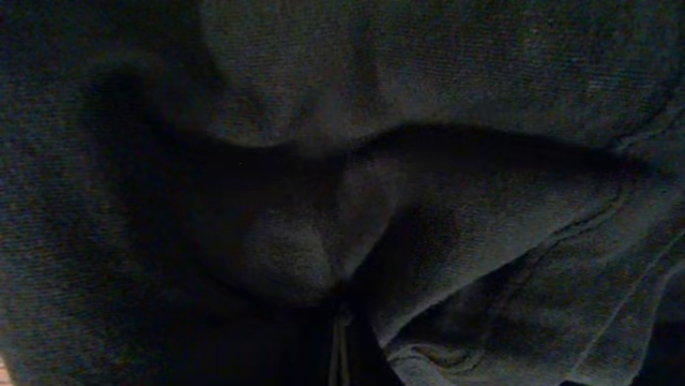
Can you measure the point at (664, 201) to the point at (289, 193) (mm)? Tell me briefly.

That's roughly 91 millimetres.

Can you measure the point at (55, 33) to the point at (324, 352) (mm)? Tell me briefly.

That's roughly 77 millimetres.

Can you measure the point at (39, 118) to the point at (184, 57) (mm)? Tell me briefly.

That's roughly 30 millimetres.

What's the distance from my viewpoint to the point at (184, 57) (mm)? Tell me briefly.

Maybe 69 millimetres.

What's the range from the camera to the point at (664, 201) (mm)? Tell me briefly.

84 millimetres from the camera.

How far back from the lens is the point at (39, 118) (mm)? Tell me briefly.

The depth is 67 millimetres.

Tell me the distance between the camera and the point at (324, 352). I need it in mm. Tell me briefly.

The camera is 66 millimetres from the point at (324, 352).

